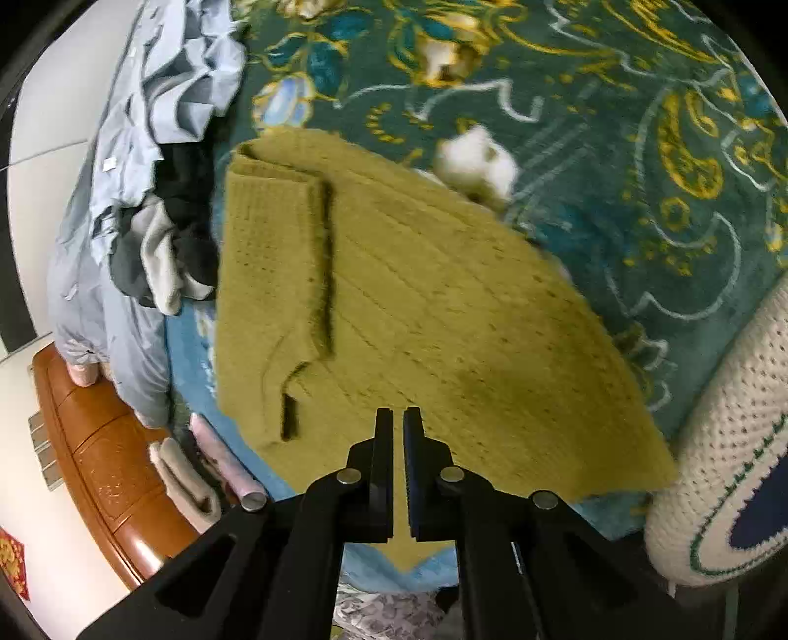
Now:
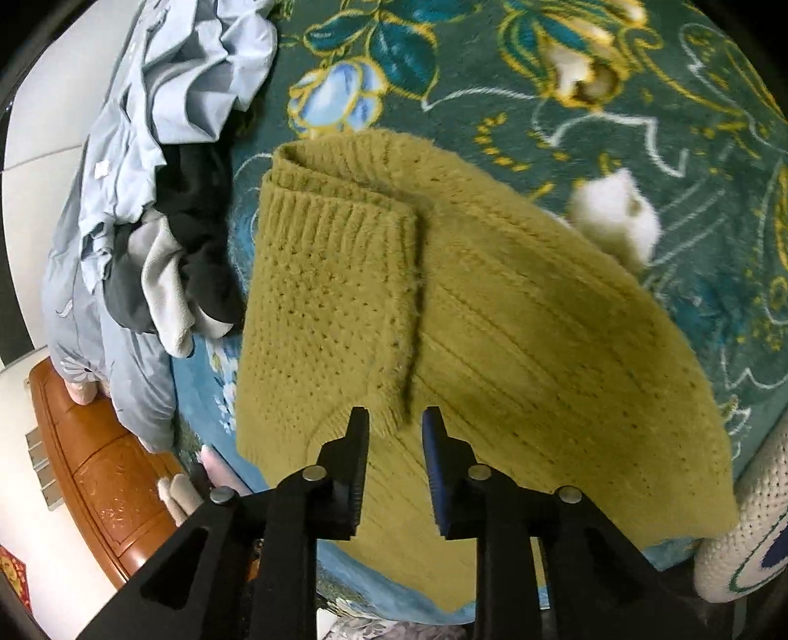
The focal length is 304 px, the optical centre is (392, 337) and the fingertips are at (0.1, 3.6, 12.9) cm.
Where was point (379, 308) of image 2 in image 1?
[299, 254]
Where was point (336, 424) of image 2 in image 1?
[283, 358]
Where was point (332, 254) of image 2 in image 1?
[270, 218]
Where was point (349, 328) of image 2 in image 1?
[284, 272]
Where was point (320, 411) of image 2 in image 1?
[270, 348]
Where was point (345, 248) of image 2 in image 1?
[277, 213]
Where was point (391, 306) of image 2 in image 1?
[306, 251]
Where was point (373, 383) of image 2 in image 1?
[300, 314]
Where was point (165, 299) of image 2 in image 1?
[160, 267]
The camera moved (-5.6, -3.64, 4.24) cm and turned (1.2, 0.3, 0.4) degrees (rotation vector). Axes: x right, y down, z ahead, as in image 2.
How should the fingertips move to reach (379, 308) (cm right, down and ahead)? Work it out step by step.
Match in image 1: (299, 254)
Lens distortion: too large to triangulate
Estimated depth ≈ 15.2 cm
Right of the camera = (x − centre x) × depth / focal length = (379 − 392) × 15.2 / 304 = -0.7 cm
Down from the camera = (y − centre y) × depth / focal length = (308 − 337) × 15.2 / 304 = -1.4 cm
From the fingertips = (right, down, depth) − fingertips = (-0.7, -1.4, 15.2) − (0.1, 3.6, 12.9) = (-0.8, -5.0, 2.3) cm
Is that point where the fingertips would close? no
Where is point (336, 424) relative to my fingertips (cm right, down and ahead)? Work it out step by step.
Match in image 1: (283, 358)
Lens distortion: small
With the camera's turn undone = (283, 358) rotated by (-1.2, -0.3, -0.4) degrees = (281, 365)
Disparity in y = 365 − 424 = -59 px
Pixels from centre = 365 − 337 = 28 px
Depth = (focal length × move down − pixels from centre × move ahead) / disparity = (304 × (-3.64) − 28 × 4.24) / (-59) = (-1106.56 − 118.72) / (-59) = -1225.28 / (-59) = 20.8 cm
Right of the camera ≈ -4.0 cm
Down from the camera ≈ 6.2 cm
From the fingertips = (right, down, depth) − fingertips = (-4.0, 6.2, 20.8) − (0.1, 3.6, 12.9) = (-4.1, 2.6, 7.9) cm
Is that point where the fingertips would close? no
